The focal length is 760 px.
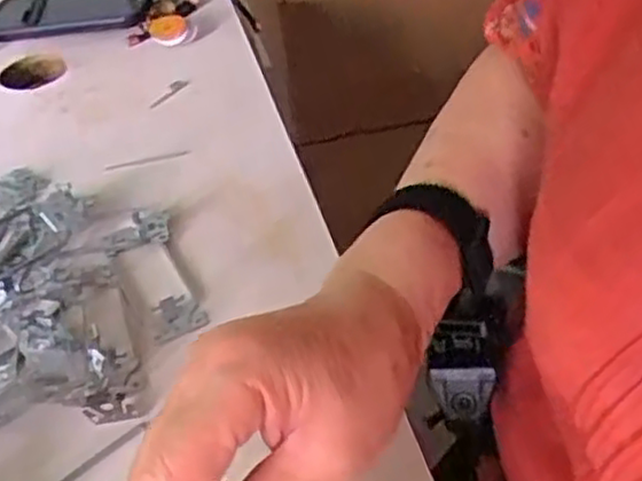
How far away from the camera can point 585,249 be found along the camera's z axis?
24.6cm

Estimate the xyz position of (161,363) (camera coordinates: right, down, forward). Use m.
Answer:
(-0.087, 0.067, 0.411)

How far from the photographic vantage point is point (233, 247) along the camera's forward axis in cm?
47.8

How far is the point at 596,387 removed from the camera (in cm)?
24.8

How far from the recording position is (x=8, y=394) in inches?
14.34

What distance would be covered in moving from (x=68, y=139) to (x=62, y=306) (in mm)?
189

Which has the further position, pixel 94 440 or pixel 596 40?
pixel 94 440

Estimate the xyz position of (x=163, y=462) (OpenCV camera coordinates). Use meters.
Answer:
(-0.050, 0.071, 0.240)

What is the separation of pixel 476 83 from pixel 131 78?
34.3 centimetres

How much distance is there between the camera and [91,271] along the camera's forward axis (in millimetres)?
451

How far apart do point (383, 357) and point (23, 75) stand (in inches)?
19.64

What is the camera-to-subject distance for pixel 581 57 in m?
0.27

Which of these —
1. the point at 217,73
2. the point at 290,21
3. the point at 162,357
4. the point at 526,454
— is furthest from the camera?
the point at 290,21

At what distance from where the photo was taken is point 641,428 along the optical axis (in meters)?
0.24

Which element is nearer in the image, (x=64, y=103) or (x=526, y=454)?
(x=526, y=454)

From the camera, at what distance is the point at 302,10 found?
34.27 inches

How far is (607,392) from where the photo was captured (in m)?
0.24

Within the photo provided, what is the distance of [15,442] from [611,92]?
316 mm

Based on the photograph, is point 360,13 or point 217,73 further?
point 360,13

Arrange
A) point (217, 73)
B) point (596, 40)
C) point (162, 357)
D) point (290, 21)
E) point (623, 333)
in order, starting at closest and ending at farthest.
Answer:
point (623, 333) < point (596, 40) < point (162, 357) < point (217, 73) < point (290, 21)

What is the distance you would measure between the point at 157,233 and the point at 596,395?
0.995 feet

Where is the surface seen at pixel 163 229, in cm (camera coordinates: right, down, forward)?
(-10.1, -0.7, 48.1)

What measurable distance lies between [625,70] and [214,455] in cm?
18.2
